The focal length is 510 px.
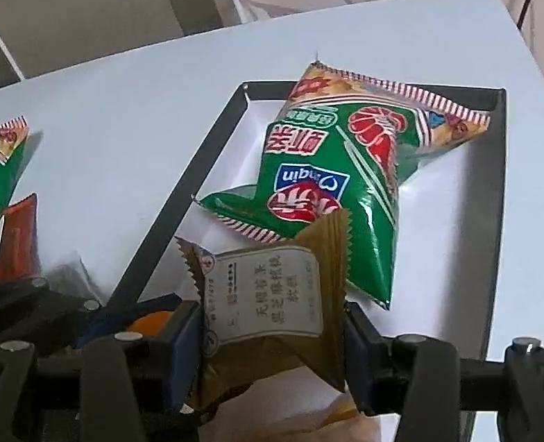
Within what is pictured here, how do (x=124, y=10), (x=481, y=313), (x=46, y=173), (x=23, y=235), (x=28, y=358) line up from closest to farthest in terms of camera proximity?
(x=28, y=358), (x=481, y=313), (x=23, y=235), (x=46, y=173), (x=124, y=10)

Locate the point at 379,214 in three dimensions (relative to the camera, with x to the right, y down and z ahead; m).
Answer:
(0.047, -0.003, 0.226)

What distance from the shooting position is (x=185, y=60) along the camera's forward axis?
1.571 feet

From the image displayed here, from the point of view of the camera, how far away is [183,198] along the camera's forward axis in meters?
0.296

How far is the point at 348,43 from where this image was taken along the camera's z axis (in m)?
0.425

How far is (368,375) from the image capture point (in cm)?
10.1

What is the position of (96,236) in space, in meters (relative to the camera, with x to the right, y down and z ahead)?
(-0.125, 0.012, 0.359)

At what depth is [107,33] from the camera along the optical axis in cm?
59.7

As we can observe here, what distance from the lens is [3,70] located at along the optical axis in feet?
2.150

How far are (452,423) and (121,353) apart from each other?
5.7 centimetres

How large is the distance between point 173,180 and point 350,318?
0.271 m

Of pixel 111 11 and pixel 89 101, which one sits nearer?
pixel 89 101

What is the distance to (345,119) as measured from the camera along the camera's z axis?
24.3cm

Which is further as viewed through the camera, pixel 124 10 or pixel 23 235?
pixel 124 10

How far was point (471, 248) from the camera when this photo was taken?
0.842ft

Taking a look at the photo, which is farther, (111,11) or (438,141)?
(111,11)

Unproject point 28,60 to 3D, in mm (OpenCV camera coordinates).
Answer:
(-339, -220, 646)

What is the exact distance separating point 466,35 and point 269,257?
0.341 meters

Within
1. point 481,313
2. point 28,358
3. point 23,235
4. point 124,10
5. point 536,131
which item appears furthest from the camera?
point 124,10

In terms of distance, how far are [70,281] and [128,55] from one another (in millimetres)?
307

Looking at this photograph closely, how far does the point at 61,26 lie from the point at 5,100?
0.122m

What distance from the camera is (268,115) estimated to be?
34.6 centimetres

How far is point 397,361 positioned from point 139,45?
591 millimetres
